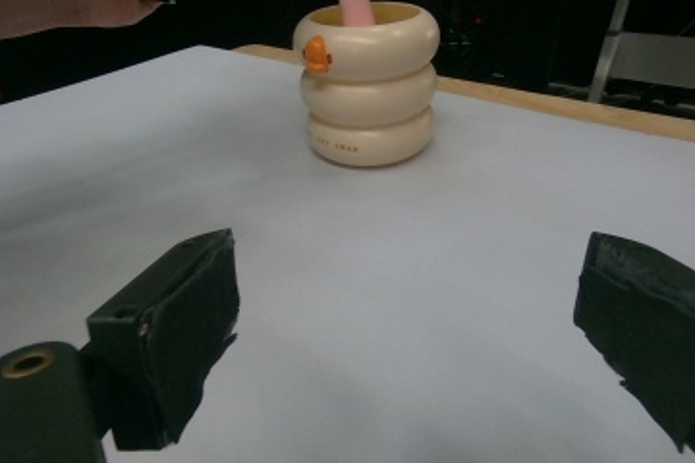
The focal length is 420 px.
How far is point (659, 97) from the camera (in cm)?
175.9
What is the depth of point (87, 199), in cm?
30.6
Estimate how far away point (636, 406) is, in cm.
16.3
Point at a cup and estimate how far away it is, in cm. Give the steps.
Pixel: (369, 74)
Endpoints: (366, 27), (366, 164)
Size in pixels = 164 - 27 = 137 px
Physical size ~ 9.1 cm
Depth = focal length * physical size / size in pixels = 420 * 9.1 / 137 = 27.9 cm
